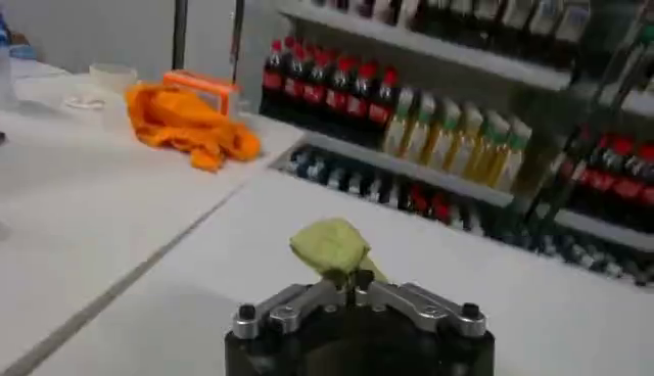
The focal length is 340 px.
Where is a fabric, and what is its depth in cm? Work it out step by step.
Pixel: (176, 122)
Edge pixels: (126, 97), (255, 158)
Size in the image = sqrt((255 - 126)^2 + (158 - 97)^2) = 143 px
Actual size ≈ 24.7 cm
Distance from the camera = focal length * actual size / size in the image = 340 * 24.7 / 143 = 58.7 cm
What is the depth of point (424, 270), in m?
0.450
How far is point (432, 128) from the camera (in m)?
1.059
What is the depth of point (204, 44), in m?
1.681
